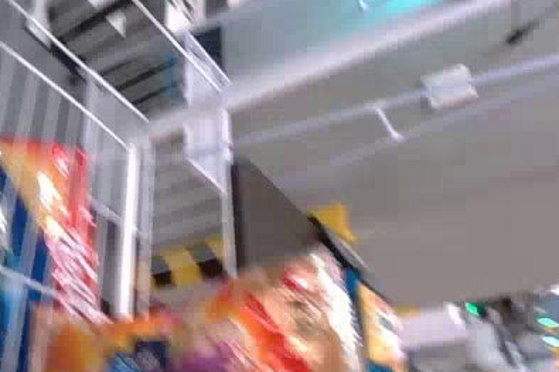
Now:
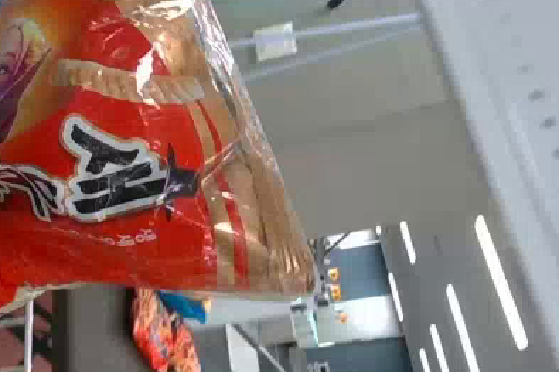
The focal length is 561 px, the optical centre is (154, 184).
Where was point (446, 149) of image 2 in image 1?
out of view
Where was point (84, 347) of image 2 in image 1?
out of view
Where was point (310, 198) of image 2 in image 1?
[510, 249]
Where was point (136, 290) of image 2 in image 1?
hidden
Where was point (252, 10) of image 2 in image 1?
[420, 57]
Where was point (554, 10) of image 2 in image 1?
out of view
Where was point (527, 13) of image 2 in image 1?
out of view
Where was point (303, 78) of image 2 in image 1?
[486, 123]
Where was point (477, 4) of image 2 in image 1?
out of view
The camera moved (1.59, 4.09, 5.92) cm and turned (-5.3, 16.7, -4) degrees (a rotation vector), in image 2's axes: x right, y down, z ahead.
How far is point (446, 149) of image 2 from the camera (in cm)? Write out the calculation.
Match in image 1: out of view, so can't triangulate
Estimated depth ≈ 164.2 cm
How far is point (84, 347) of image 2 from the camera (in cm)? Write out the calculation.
Match in image 1: out of view, so can't triangulate
Estimated depth ≈ 98.0 cm
